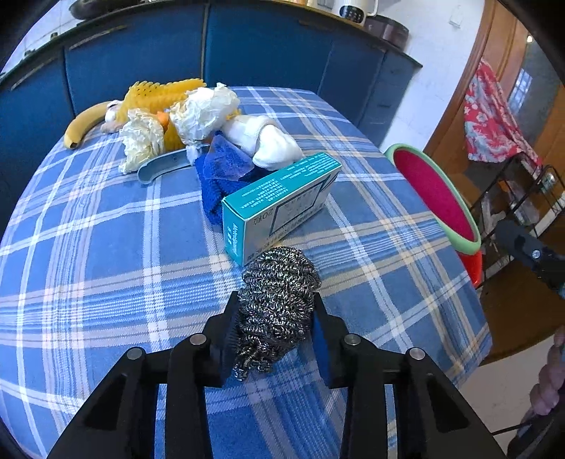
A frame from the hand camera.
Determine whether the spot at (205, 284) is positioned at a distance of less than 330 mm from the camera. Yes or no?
Yes
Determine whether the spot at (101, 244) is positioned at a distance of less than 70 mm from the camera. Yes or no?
No
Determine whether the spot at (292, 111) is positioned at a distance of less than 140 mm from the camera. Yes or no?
No
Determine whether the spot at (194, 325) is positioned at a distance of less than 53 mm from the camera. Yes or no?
No
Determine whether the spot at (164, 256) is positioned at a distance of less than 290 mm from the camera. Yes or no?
Yes
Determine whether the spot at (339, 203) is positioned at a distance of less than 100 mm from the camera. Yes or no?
No
